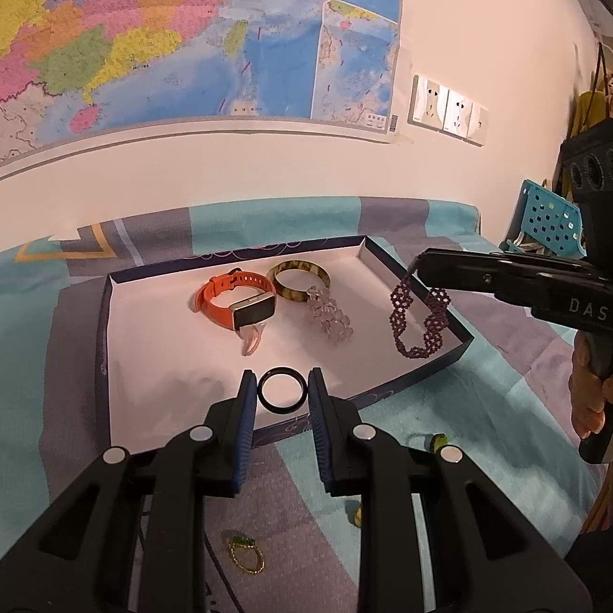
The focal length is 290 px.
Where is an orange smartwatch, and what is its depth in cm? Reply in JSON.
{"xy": [247, 316], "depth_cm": 24.2}
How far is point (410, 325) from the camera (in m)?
0.27
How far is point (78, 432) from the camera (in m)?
0.15
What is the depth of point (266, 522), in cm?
13.4
